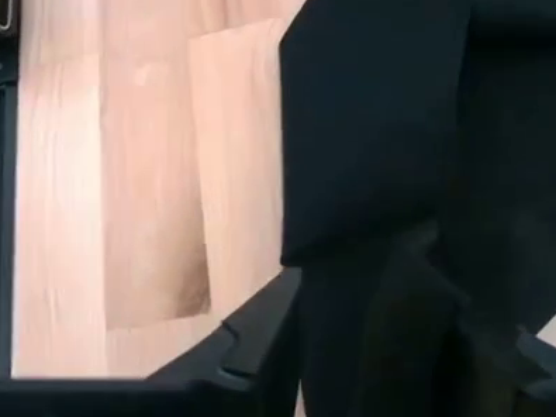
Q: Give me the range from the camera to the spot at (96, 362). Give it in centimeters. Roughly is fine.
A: 20 centimeters.
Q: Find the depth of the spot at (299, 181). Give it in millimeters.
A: 187 millimeters.
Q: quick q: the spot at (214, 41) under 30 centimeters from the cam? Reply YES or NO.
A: YES.
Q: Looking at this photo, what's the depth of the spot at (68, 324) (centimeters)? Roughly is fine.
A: 20 centimeters.
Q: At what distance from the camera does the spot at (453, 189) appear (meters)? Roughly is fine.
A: 0.17 meters.
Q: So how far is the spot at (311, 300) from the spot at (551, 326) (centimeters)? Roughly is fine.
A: 9 centimeters.
